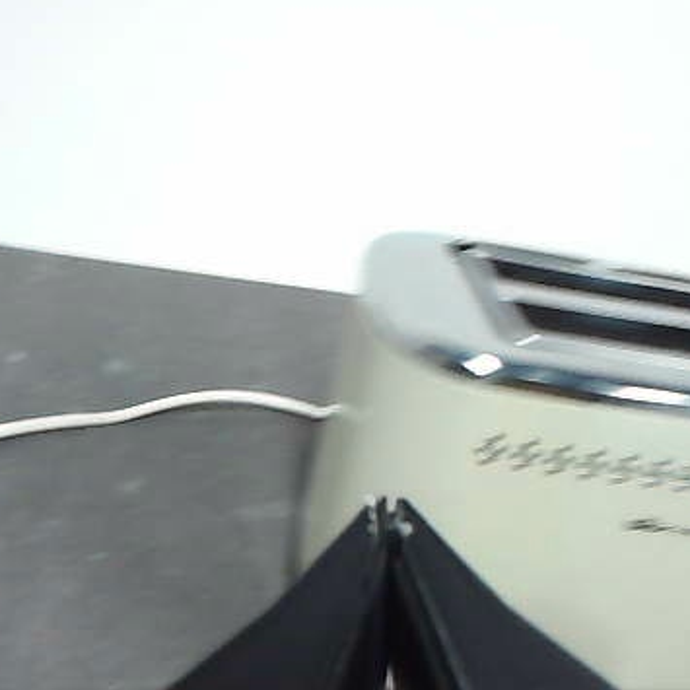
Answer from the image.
> How far sideways must you move the gripper to be aligned with the toaster at (626, 486)?
91 mm right.
> Along the approach vector, what's the offset from the TCP to the toaster at (626, 486)?
About 184 mm.
